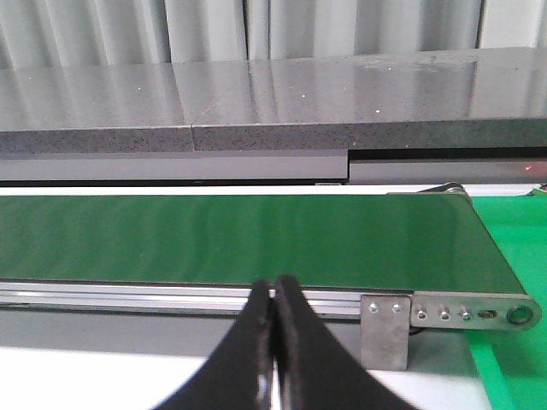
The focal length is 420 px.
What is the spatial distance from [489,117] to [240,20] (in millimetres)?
828

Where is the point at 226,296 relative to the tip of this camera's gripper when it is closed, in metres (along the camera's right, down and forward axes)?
(-0.039, 0.044, 0.199)

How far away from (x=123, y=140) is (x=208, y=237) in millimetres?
316

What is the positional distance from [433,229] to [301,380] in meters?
0.32

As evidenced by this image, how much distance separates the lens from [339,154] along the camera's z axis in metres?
0.60

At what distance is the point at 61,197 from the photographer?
475 mm

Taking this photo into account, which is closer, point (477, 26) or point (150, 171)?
point (150, 171)

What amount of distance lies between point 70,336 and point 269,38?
0.97 metres

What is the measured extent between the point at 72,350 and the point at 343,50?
38.83 inches

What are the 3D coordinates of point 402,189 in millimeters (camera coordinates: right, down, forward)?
(178, -10, 594)

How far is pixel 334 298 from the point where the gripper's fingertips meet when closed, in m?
0.19

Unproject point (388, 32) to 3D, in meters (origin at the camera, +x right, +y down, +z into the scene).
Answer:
(0.291, -0.425, 1.097)

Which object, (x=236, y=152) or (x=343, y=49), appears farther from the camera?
(x=343, y=49)

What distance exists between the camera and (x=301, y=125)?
1.887 ft

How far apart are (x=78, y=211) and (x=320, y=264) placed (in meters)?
0.27

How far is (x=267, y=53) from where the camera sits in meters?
1.18

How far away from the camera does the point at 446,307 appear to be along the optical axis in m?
0.28

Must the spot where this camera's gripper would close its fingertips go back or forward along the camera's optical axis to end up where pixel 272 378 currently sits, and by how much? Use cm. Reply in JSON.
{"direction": "back", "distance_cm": 4.3}

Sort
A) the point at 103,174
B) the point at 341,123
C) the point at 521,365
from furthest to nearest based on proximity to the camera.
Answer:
the point at 103,174 > the point at 341,123 > the point at 521,365

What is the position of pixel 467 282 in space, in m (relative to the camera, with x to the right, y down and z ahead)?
(0.133, 0.060, 0.293)

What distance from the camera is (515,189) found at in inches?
22.29

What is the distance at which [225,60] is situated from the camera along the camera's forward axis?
3.980ft

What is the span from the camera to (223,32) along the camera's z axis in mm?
1181

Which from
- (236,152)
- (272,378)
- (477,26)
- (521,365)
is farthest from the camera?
(477,26)

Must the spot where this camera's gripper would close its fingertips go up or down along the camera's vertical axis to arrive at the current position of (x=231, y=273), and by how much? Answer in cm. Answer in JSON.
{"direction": "down", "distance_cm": 2.8}

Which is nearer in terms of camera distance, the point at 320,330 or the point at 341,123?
the point at 320,330

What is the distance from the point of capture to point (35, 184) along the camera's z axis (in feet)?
2.26
